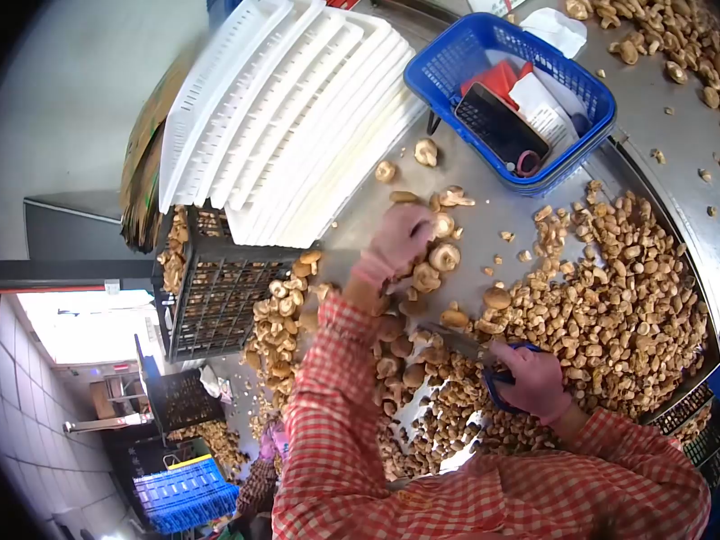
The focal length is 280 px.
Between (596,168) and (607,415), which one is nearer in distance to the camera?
(607,415)

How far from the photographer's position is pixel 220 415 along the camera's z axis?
3.653 ft

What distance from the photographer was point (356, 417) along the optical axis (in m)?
0.363

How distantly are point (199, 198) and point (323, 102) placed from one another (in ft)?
0.847

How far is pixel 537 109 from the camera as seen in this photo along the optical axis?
27.8cm

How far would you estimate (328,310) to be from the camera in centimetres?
38.1

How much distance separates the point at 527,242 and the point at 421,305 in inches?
8.09

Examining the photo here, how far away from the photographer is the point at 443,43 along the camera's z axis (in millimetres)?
293

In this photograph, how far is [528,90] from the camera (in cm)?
26.8

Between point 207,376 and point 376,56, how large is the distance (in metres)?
1.347

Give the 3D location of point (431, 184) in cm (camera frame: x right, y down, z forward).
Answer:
(12.8, -15.5, 47.0)

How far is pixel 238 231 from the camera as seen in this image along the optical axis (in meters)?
0.504

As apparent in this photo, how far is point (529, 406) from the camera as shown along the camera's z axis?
0.287 metres

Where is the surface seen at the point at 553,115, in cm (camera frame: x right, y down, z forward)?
(26.3, -21.6, 26.7)

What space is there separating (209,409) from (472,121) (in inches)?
59.17

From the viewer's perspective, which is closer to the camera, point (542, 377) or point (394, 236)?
point (542, 377)

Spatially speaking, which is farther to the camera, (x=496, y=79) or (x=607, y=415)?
(x=496, y=79)

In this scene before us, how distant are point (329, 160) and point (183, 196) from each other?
0.860 ft

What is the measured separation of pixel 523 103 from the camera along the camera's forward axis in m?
0.285

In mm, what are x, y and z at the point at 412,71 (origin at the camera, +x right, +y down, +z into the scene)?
(72, -292, 324)

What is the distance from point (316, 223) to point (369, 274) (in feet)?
0.753
